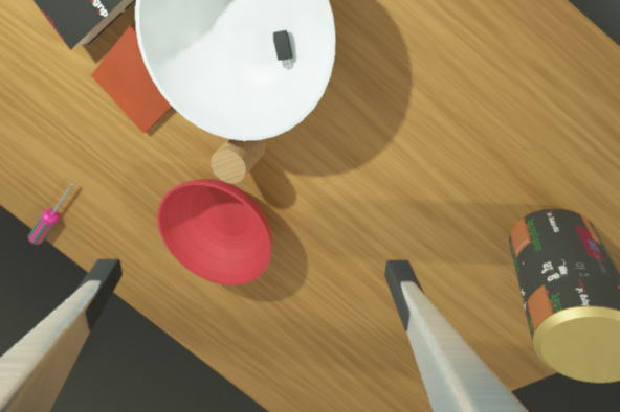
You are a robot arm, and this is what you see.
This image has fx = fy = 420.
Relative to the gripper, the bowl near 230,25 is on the left.
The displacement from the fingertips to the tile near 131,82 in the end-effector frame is 139 millimeters to the left, 23 millimeters up and 280 millimeters forward.
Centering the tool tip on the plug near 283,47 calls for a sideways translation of 13 millimeters to the right.
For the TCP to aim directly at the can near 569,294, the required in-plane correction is 197 millimeters to the right and 75 millimeters down.
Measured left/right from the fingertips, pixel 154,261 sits 156 millimeters to the left.
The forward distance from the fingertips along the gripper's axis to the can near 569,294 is 74 millimeters.
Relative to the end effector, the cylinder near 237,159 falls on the left.
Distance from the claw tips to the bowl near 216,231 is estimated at 321 millimeters.
